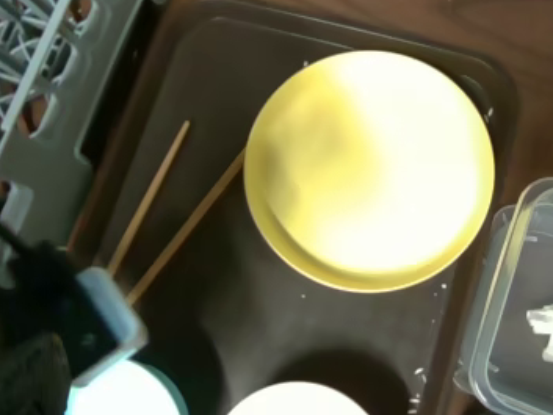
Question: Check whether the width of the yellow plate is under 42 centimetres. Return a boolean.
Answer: true

